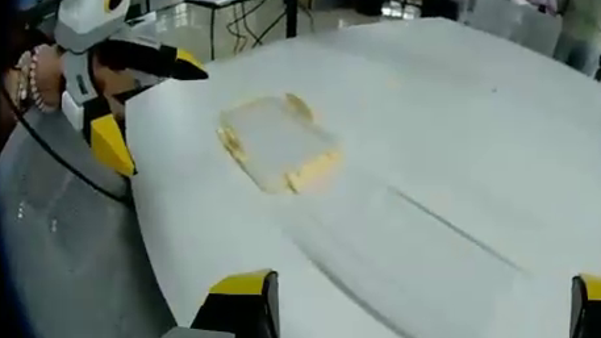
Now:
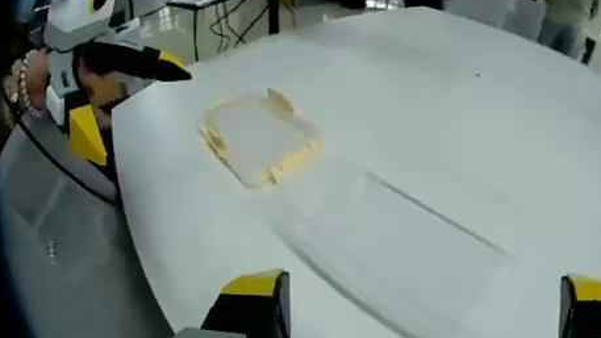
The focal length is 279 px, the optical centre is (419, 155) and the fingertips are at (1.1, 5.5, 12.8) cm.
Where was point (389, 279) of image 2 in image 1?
[405, 290]
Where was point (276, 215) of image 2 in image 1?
[293, 222]
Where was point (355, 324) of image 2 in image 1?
[368, 333]
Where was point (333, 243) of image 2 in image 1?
[350, 253]
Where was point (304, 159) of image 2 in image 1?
[323, 167]
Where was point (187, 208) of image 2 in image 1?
[201, 210]
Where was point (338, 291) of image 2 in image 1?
[353, 300]
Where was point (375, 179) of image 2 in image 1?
[394, 190]
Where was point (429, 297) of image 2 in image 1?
[443, 310]
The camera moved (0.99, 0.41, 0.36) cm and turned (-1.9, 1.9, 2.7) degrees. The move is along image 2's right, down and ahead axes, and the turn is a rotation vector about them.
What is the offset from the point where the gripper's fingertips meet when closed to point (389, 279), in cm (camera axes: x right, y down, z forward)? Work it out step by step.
In image 1: (405, 290)
Lens distortion: too large to triangulate
Estimated depth: about 19.7 cm
Right of the camera: about -2.3 cm
Down from the camera: about 9.5 cm
Offset = (right, down, depth) - fingertips = (-2.3, 9.5, 19.7) - (1.1, 5.5, 12.8) = (-3.4, 4.0, 6.9) cm
Would closing now pinch that exact spot? no
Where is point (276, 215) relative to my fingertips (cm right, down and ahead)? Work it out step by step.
In image 1: (293, 222)
Lens distortion: too large to triangulate
Estimated depth: about 22.1 cm
Right of the camera: about -12.7 cm
Down from the camera: about 5.3 cm
Offset = (right, down, depth) - fingertips = (-12.7, 5.3, 22.1) - (1.1, 5.5, 12.8) = (-13.8, -0.2, 9.3) cm
Would closing now pinch that exact spot? no
